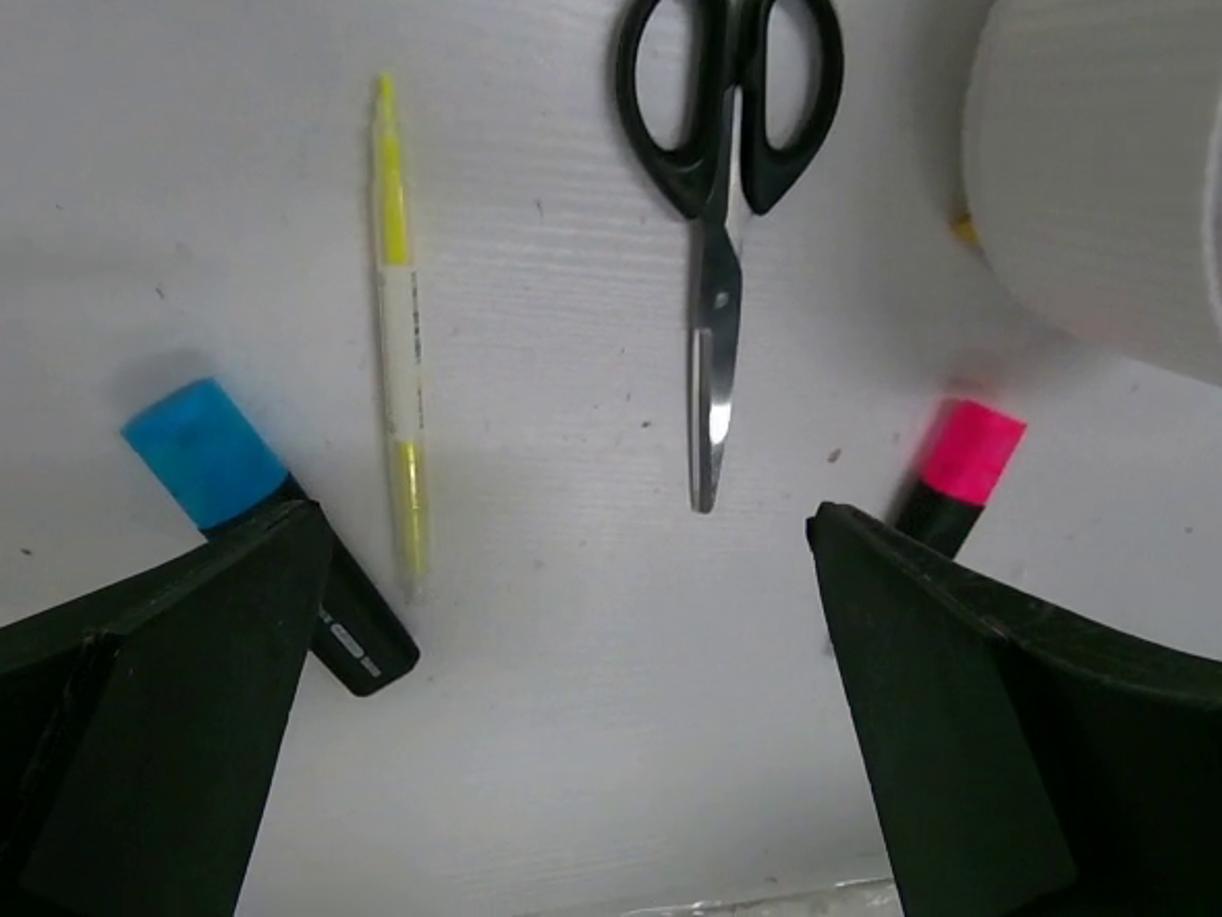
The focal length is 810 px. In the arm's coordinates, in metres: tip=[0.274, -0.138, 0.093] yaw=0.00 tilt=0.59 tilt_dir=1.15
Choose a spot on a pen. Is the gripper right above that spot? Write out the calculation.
Pen: pixel (399, 299)
Where the gripper would land: (495, 380)
Error right in the picture ≈ -0.025 m
Error up in the picture ≈ 0.025 m
Picture right, in the arm's axes = (cos(yaw), sin(yaw)) = (cos(0.00), sin(0.00)) = (1.000, 0.000)
Picture up, in the arm's axes = (-sin(yaw), cos(yaw)) = (0.000, 1.000)
Move = error right · picture right + error up · picture up = -0.025 · (1.000, 0.000) + 0.025 · (0.000, 1.000) = (-0.025, 0.025) m
Goal = tip + move = (0.274, -0.138) + (-0.025, 0.025) = (0.249, -0.113) m
Distance to move = √((-0.025)² + 0.025²) = 0.035 m
Lined up (within 0.02 m)? 0.035 ≥ 0.02, so no
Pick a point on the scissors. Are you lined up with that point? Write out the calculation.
Scissors: pixel (693, 171)
Where the gripper would land: (495, 380)
Error right in the picture ≈ 0.055 m
Error up in the picture ≈ 0.056 m
Picture right, in the arm's axes = (cos(yaw), sin(yaw)) = (cos(0.00), sin(0.00)) = (1.000, 0.000)
Picture up, in the arm's axes = (-sin(yaw), cos(yaw)) = (0.000, 1.000)
Move = error right · picture right + error up · picture up = 0.055 · (1.000, 0.000) + 0.056 · (0.000, 1.000) = (0.055, 0.056) m
Goal = tip + move = (0.274, -0.138) + (0.055, 0.056) = (0.329, -0.082) m
Distance to move = √(0.055² + 0.056²) = 0.078 m
Lined up (within 0.02 m)? 0.078 ≥ 0.02, so no
